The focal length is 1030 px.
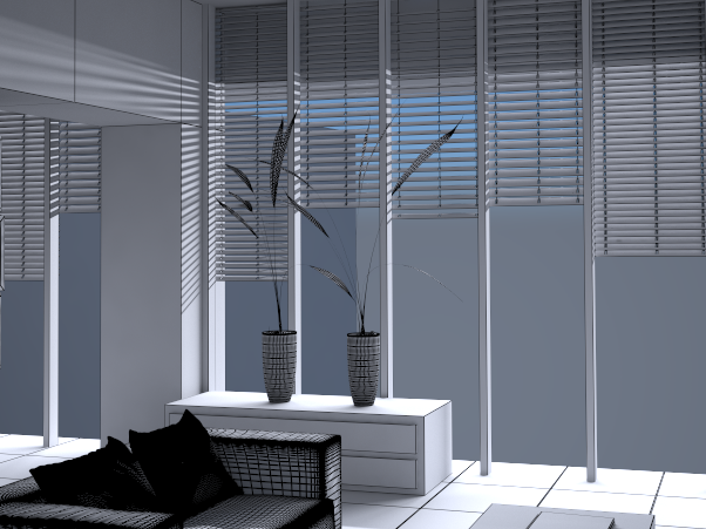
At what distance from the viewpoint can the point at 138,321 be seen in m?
6.95

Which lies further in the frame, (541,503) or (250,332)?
(250,332)

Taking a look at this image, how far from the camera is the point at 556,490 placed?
5974 millimetres

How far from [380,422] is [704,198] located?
2320mm

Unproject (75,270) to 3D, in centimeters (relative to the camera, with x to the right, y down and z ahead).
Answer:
(-359, 6, 1378)

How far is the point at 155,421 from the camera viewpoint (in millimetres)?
6927

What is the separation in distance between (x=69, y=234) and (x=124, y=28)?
25.9 feet

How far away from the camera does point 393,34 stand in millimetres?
6649

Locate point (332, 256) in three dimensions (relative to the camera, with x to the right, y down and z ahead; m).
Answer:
(-0.37, -0.16, 19.09)

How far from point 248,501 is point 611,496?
2.22 m

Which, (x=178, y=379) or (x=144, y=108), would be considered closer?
(x=144, y=108)

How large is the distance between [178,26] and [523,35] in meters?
2.24

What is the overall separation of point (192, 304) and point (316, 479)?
251 centimetres

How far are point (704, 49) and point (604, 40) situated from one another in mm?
597

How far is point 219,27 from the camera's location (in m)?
7.27

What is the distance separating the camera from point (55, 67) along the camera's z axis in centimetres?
560

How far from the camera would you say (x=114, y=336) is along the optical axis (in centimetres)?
702

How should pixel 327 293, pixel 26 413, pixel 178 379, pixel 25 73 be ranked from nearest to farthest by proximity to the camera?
1. pixel 25 73
2. pixel 178 379
3. pixel 26 413
4. pixel 327 293

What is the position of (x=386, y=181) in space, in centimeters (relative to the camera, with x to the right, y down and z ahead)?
(21, -53, 658)

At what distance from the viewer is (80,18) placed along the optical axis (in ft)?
19.0

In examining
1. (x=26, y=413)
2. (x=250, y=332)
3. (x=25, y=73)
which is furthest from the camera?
(x=250, y=332)

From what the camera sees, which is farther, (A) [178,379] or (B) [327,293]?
(B) [327,293]

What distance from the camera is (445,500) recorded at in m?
5.84
